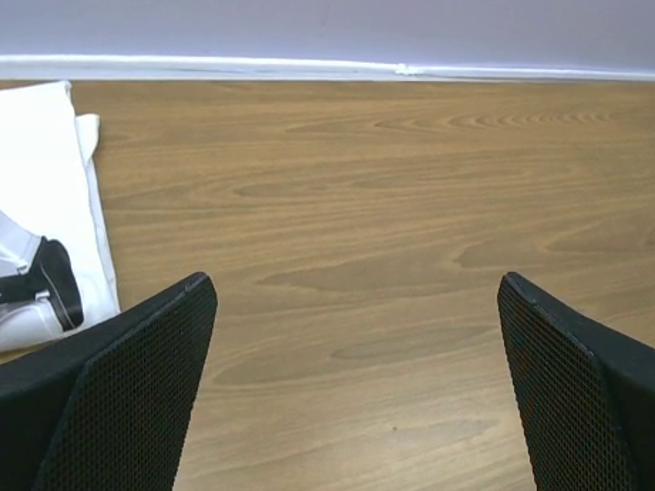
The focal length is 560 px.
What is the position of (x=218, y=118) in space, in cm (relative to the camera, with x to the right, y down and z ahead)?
(-10.7, -12.7, 56.0)

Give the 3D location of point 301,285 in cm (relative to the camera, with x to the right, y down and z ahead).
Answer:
(-2.2, 3.4, 49.1)

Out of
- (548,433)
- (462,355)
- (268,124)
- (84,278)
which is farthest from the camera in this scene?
(268,124)

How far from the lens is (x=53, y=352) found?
0.324 ft

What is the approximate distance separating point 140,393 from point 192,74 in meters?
0.540

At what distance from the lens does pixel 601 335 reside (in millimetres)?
96

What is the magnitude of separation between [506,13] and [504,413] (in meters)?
0.444

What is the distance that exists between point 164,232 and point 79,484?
1.364 feet

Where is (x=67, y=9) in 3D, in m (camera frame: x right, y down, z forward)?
(-0.240, -0.219, 0.524)

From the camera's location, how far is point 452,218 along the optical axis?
0.558m

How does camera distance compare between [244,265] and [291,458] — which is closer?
[291,458]

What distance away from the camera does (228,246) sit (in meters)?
0.495

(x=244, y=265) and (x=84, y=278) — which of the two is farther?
(x=244, y=265)

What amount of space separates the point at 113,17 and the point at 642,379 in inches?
22.80

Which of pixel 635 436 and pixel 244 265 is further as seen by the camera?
pixel 244 265

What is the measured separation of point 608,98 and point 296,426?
588 mm

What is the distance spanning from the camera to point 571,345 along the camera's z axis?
0.094 metres

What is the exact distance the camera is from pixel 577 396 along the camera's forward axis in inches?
3.61

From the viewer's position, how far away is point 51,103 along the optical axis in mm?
479

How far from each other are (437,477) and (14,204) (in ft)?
1.265

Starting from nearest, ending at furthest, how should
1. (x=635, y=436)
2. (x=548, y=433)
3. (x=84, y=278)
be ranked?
(x=635, y=436) → (x=548, y=433) → (x=84, y=278)

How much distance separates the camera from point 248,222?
51.0cm

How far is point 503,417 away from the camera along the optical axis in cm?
46.8
